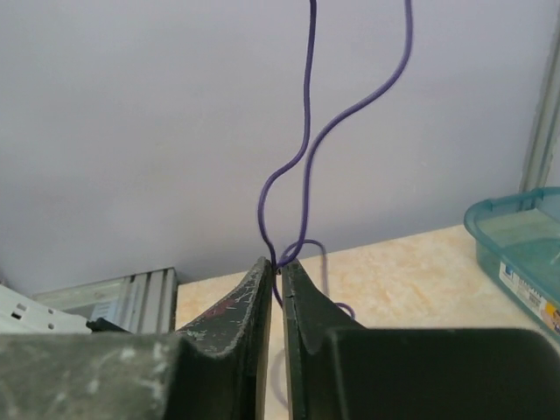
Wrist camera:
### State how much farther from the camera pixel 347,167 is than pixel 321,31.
About 11.3 cm

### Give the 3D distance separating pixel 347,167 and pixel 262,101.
About 19.2 cm

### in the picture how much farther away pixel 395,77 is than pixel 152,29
About 9.0 cm

